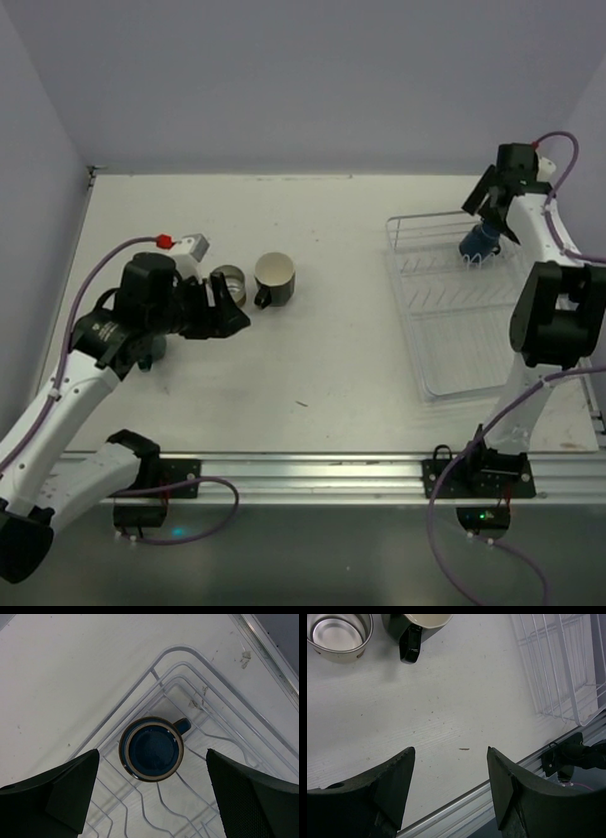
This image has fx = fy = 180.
**Estimate the distance between the fingertips and the dark-blue round ceramic mug at pixel (151,755). (Unit: inches) Answer in JSON.**
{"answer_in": 0.7}

